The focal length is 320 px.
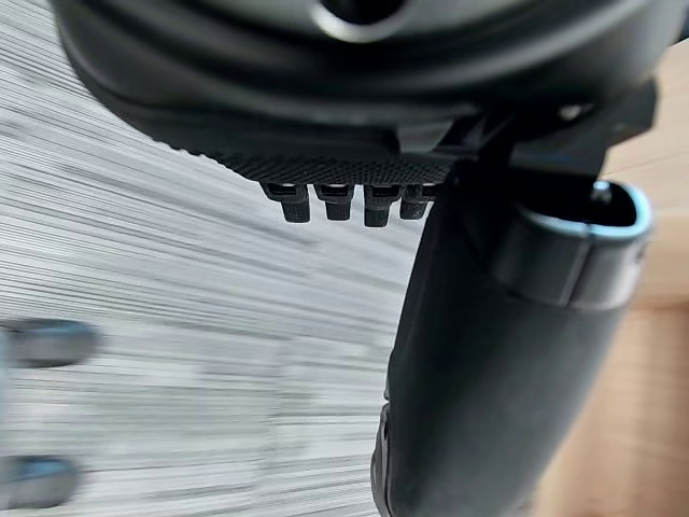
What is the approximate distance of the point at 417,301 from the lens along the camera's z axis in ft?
0.205

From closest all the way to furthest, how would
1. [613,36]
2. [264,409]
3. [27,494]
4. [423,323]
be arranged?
1. [613,36]
2. [423,323]
3. [27,494]
4. [264,409]

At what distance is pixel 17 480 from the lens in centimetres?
42.5

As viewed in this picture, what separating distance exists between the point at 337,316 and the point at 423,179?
688 millimetres

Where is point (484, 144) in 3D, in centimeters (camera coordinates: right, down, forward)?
(2.0, -2.1, 5.2)

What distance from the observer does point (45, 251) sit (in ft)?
1.491

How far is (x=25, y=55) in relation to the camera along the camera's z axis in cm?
44.1

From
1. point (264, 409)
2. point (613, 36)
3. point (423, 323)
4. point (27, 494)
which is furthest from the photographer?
point (264, 409)

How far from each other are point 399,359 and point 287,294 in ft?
2.039

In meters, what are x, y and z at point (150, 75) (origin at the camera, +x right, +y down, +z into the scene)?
(-0.030, -0.028, 0.046)

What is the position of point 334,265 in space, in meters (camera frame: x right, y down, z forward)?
(-0.057, -0.019, 0.741)

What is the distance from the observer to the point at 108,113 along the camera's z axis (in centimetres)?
49.8

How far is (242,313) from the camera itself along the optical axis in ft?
2.022

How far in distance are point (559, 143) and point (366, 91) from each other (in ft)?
0.096

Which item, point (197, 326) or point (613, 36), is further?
point (197, 326)

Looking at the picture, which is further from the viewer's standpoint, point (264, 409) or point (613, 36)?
point (264, 409)

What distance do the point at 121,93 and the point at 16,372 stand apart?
0.601m

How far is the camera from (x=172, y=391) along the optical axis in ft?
1.790

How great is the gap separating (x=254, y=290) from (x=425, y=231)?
609 mm

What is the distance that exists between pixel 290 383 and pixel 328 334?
0.435ft

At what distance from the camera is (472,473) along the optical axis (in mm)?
63

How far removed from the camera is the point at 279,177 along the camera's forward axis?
3.17 inches

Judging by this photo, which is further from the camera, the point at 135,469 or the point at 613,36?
the point at 135,469
